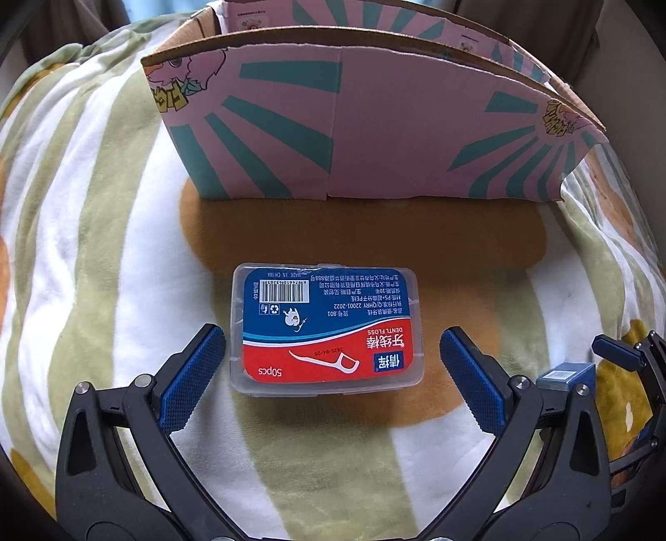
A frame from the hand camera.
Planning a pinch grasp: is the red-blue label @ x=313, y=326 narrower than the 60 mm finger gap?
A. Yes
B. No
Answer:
A.
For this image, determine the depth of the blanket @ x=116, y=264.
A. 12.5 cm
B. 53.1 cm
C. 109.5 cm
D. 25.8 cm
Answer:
A.
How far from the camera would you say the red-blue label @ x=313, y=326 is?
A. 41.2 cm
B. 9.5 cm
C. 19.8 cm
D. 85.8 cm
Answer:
B.
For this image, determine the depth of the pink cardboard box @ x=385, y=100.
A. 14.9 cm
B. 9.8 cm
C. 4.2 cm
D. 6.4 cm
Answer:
B.
